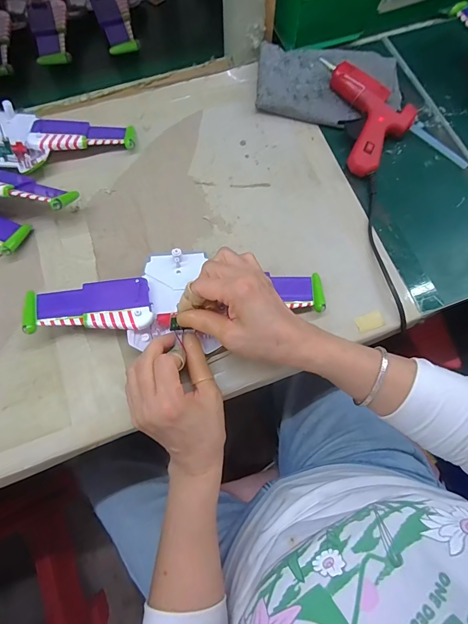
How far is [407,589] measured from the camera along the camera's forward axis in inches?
7.55

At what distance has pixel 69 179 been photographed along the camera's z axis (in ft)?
1.451

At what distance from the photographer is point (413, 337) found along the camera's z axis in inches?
25.90

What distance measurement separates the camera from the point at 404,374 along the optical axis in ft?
1.041

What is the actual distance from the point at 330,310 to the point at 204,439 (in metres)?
0.191

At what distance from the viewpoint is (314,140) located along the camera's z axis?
0.467 m

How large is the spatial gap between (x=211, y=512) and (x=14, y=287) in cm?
30.8

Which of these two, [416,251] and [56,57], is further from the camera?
[56,57]

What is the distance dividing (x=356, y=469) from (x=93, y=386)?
29.8 centimetres

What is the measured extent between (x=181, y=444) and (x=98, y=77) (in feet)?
1.869

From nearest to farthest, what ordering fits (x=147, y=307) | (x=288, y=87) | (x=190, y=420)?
1. (x=190, y=420)
2. (x=147, y=307)
3. (x=288, y=87)

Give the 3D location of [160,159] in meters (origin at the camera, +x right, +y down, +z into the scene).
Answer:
(-0.092, -0.191, 0.453)

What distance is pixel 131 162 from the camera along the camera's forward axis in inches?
17.90

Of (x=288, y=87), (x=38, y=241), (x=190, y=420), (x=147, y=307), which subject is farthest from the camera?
(x=288, y=87)

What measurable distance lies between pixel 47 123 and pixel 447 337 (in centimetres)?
69.6

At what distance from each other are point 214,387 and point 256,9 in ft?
1.489

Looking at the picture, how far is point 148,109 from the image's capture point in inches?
18.86

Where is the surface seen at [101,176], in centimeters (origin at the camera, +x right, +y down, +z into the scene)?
(-16.4, -16.8, 44.7)

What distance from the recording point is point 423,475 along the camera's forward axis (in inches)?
17.68

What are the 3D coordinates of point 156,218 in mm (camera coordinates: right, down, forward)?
(-91, -110, 424)

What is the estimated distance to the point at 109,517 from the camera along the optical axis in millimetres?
518

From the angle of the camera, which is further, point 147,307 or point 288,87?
point 288,87

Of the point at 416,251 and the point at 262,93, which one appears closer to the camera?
the point at 416,251
